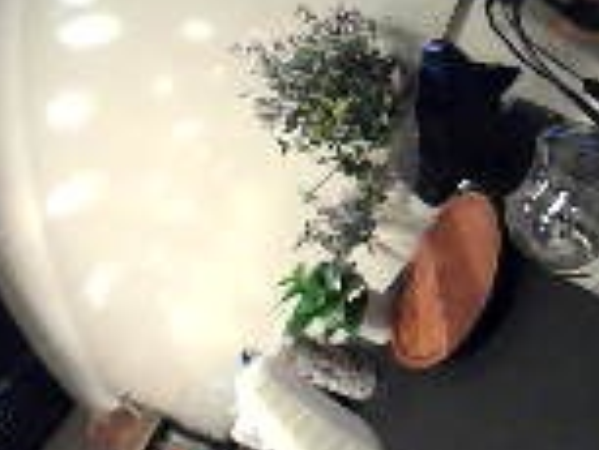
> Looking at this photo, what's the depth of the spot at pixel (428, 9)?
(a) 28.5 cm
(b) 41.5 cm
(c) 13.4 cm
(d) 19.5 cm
b
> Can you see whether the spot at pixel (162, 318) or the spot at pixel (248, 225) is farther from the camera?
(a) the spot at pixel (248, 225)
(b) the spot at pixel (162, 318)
b
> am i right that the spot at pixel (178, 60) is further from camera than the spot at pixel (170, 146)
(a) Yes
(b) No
b
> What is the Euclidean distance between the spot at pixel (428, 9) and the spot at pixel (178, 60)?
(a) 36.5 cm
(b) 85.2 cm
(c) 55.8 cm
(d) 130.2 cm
c
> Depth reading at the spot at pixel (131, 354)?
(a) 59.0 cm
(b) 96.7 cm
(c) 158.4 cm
c
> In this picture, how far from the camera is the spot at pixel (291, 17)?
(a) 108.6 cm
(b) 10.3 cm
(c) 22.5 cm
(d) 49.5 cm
d
